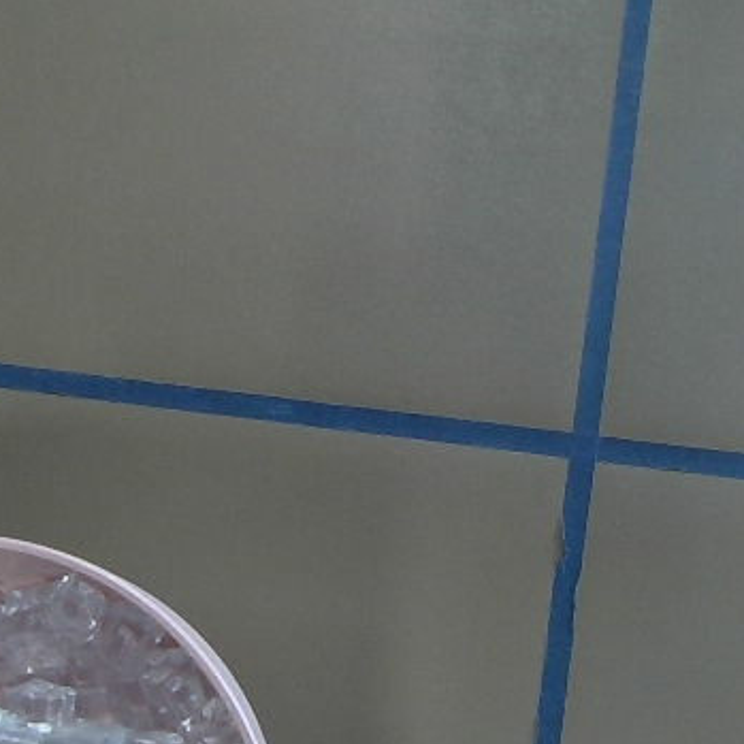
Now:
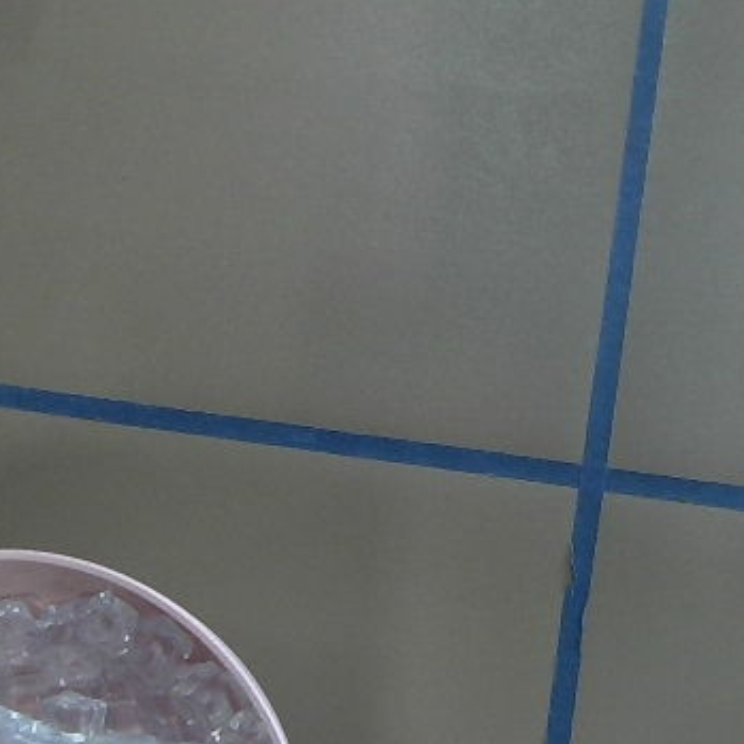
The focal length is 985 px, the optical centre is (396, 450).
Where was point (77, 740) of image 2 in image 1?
[42, 731]
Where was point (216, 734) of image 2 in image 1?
[187, 723]
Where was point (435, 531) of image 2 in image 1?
[419, 506]
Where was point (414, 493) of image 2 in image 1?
[396, 466]
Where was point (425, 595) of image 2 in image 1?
[409, 573]
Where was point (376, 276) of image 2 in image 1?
[353, 237]
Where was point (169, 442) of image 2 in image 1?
[139, 416]
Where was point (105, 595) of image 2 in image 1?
[68, 580]
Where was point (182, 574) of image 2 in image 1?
[155, 554]
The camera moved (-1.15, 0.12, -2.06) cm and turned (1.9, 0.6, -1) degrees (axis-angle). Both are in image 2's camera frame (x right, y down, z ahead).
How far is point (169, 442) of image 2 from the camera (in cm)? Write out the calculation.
Match in image 1: (139, 416)
Lens distortion: small
With the camera's turn undone = (139, 416) rotated by (-1.9, -0.6, 1) degrees = (128, 444)
Parallax in x = 128 − 169 = -41 px
Pixels from centre = 128 − 396 = -268 px
Depth = (focal length × move right − pixels from centre × move ahead) ÷ parallax = (985 × (-1.15) − (-268) × (-2.06)) ÷ (-41) = (-1132.75 − 552.08) ÷ (-41) = -1684.83 ÷ (-41) = 41.1 cm
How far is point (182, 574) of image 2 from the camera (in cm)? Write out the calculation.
Match in image 1: (155, 554)
Lens distortion: small
With the camera's turn undone = (155, 554) rotated by (-1.9, -0.6, 1) degrees = (141, 583)
Parallax in x = 141 − 182 = -41 px
Pixels from centre = 141 − 396 = -255 px
Depth = (focal length × move right − pixels from centre × move ahead) ÷ parallax = (985 × (-1.15) − (-255) × (-2.06)) ÷ (-41) = (-1132.75 − 525.3) ÷ (-41) = -1658.05 ÷ (-41) = 40.4 cm
